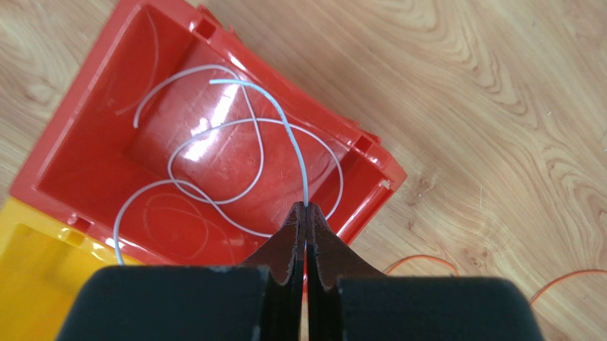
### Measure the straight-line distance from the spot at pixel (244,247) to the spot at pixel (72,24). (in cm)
19

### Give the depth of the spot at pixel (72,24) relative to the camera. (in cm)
20

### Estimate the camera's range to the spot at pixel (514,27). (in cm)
22

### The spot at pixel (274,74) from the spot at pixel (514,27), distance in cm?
20

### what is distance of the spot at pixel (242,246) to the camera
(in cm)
23

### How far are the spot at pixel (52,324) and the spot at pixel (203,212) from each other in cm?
13

